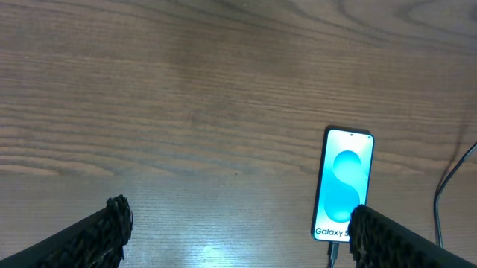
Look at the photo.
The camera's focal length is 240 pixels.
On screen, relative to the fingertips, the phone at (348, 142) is higher.
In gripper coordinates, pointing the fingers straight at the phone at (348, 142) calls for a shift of 15.3 centimeters to the right and 8.9 centimeters down.
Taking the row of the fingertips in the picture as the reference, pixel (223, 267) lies below it.
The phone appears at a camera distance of 34.2 centimeters.
